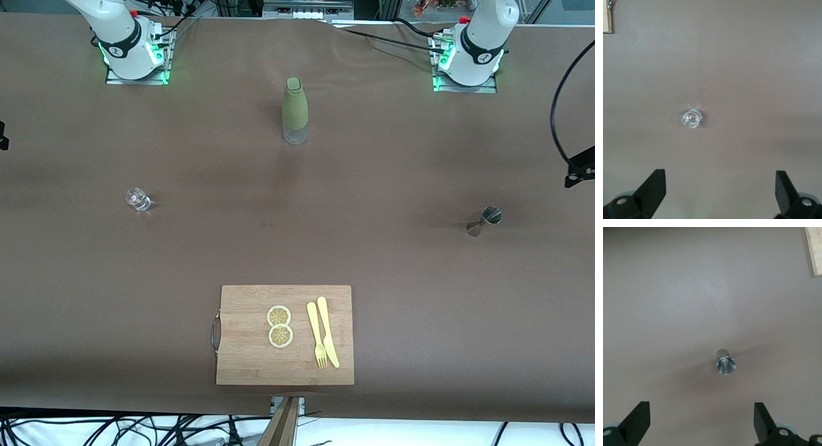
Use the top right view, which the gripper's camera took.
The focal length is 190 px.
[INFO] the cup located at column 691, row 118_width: 0.056 metres
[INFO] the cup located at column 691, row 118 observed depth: 0.588 metres
